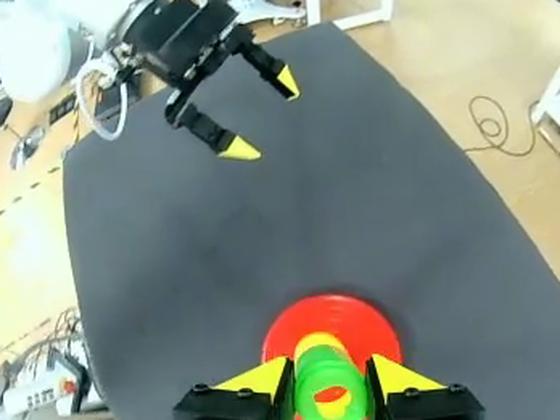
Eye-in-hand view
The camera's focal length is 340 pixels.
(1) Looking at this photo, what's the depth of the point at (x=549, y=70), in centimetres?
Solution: 148.0 centimetres
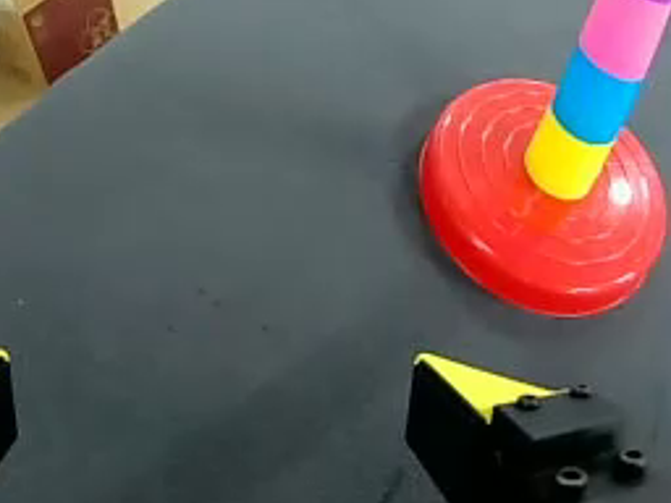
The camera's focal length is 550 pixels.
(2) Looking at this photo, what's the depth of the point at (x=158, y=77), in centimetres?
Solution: 38.8 centimetres
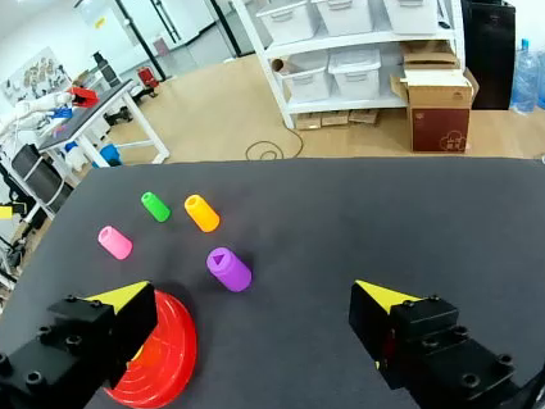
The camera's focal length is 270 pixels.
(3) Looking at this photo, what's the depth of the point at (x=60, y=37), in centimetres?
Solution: 273.8 centimetres
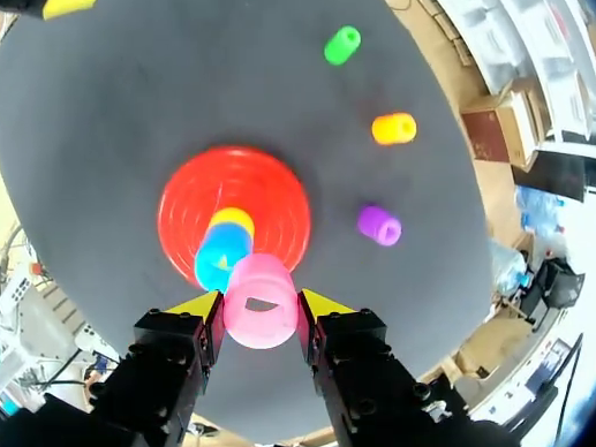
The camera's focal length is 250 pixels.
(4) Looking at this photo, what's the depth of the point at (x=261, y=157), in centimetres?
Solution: 23.7 centimetres
